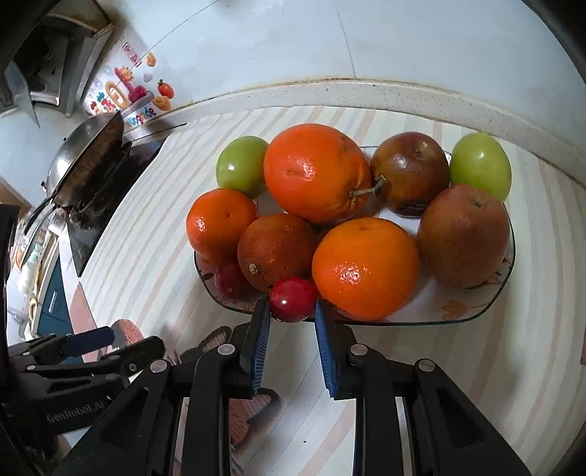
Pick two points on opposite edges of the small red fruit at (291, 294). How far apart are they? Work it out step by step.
Real size ≈ 2.6 cm
Endpoints: (290, 278), (295, 321)
Size in pixels = √((295 - 290)² + (321 - 278)²) = 43 px
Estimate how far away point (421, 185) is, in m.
0.129
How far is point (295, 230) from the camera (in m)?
0.140
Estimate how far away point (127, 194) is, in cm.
40.4
